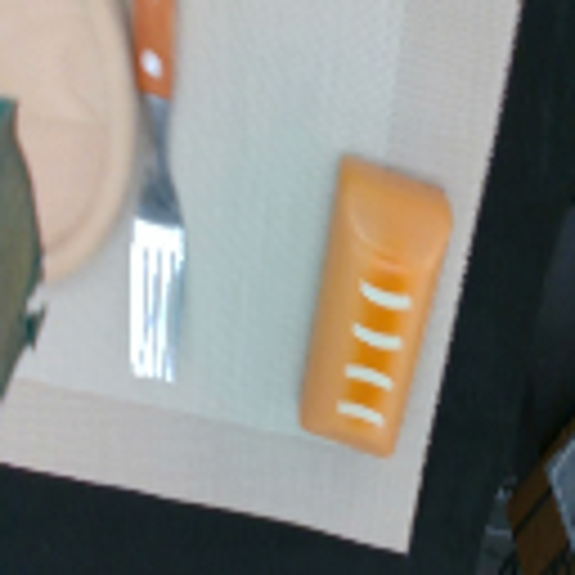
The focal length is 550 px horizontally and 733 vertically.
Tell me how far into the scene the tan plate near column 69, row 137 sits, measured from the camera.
Around 9.3 in.
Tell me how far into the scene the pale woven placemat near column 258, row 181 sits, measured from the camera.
Around 9.9 in.
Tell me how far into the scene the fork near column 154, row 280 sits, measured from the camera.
Around 10.1 in.
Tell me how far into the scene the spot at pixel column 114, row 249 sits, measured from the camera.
Around 10.1 in.
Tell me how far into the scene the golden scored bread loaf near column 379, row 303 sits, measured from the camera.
Around 9.4 in.
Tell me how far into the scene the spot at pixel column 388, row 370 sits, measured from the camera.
Around 9.8 in.
